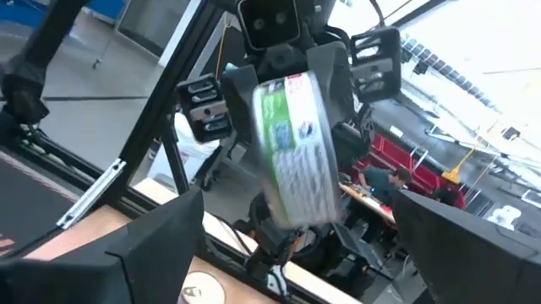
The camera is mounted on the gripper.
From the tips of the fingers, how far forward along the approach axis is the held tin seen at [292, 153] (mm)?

19

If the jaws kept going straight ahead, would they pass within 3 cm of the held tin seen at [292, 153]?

Yep.

